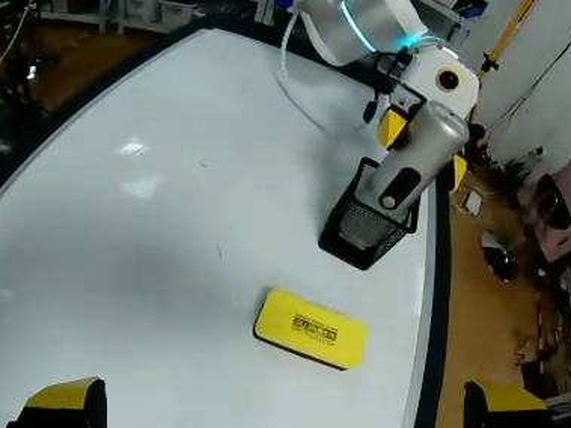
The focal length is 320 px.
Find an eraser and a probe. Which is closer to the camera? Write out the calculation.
Eraser: pixel (311, 329), depth: about 30.1 cm
Probe: pixel (406, 174), depth: about 26.2 cm
Comparison: 26.2 < 30.1
Answer: probe
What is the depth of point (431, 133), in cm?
22.9
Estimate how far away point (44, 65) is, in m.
1.510
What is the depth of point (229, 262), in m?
0.339
